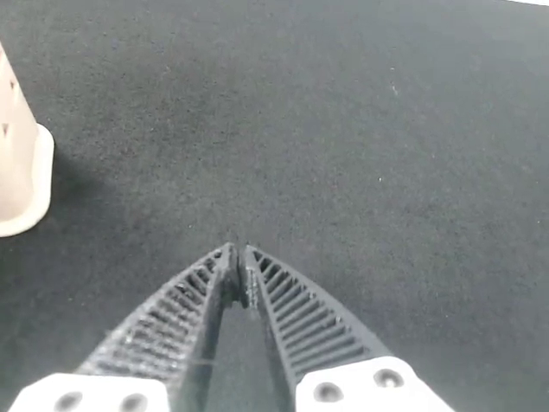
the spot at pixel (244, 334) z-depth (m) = 0.172
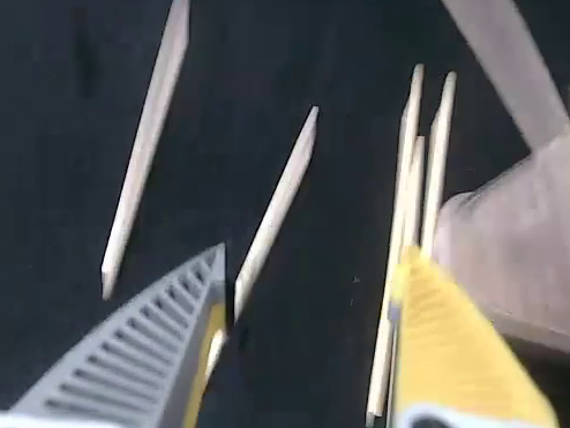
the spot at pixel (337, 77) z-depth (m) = 0.325
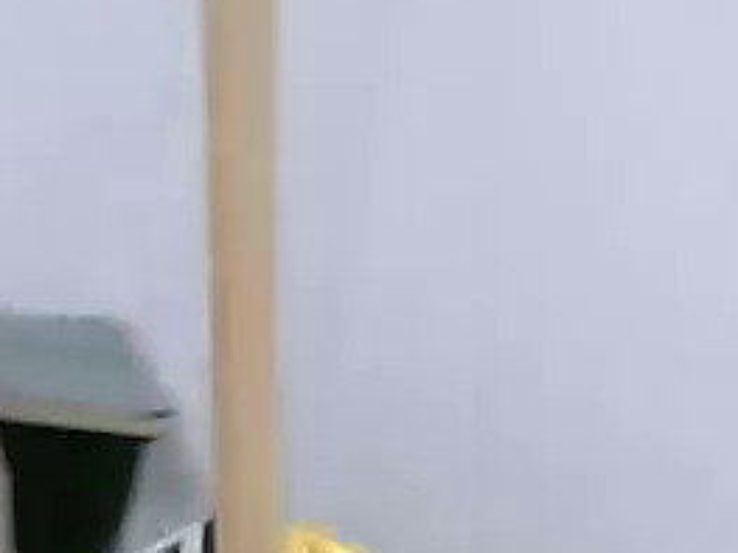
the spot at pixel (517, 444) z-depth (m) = 1.336
